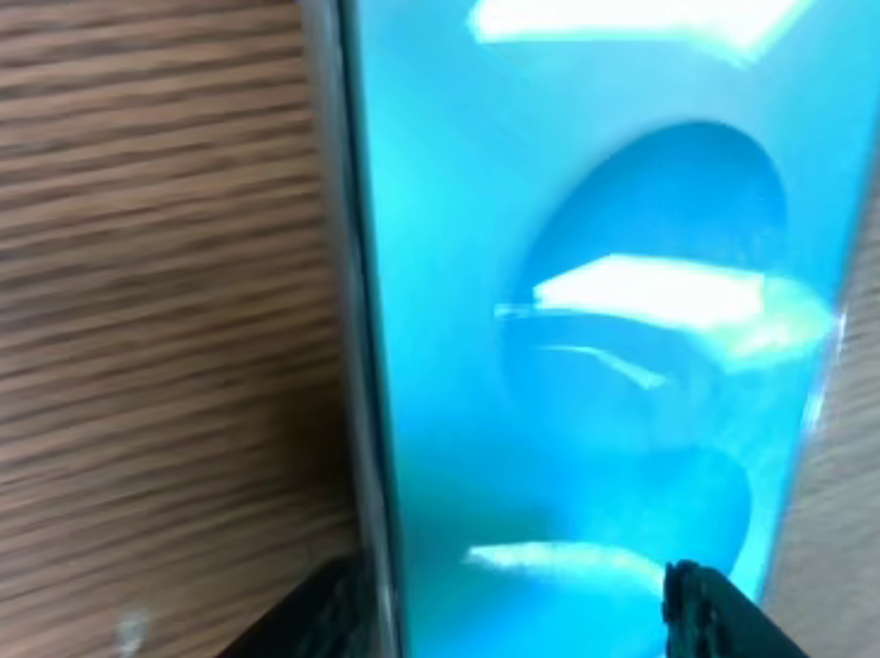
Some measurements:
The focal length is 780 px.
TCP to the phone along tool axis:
1.2 cm
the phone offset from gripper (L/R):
Right 0.9 cm
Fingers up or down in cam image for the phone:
Up
